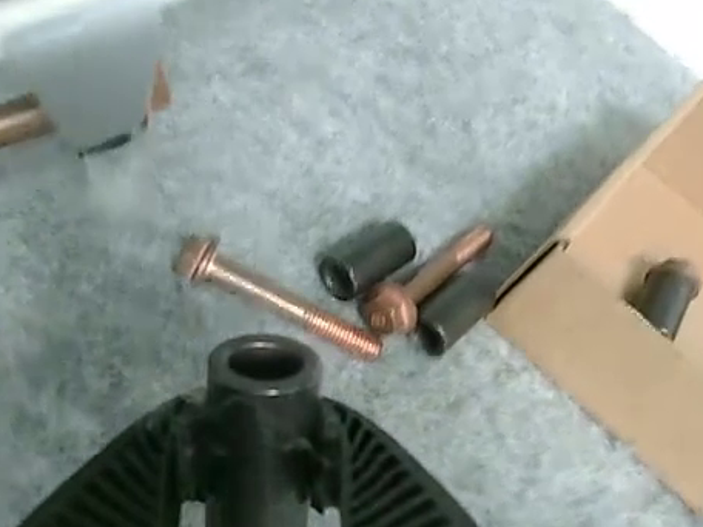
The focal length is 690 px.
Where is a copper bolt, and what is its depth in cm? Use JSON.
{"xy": [198, 262], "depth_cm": 22.6}
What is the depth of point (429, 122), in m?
0.319
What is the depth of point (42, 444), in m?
0.191
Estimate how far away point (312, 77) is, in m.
0.310
